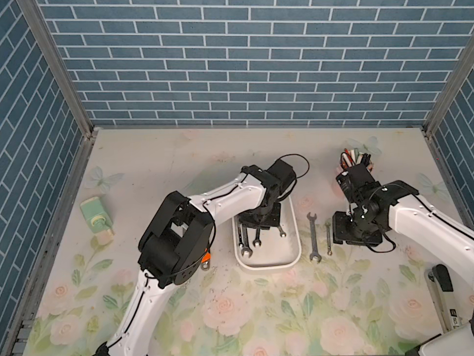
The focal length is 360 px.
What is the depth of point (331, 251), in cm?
94.6
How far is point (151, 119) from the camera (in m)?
1.247
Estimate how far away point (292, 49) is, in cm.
103.8
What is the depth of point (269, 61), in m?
1.063
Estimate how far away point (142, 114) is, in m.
1.226
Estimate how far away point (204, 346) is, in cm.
80.2
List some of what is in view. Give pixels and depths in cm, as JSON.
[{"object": "silver double open-end wrench", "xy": [314, 255], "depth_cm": 93.6}, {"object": "green sponge block", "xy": [96, 216], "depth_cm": 93.0}]
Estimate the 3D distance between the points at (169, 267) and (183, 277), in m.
0.032
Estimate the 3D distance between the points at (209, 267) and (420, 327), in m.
0.516
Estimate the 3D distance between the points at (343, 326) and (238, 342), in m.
0.245
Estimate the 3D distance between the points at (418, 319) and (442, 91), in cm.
70.9
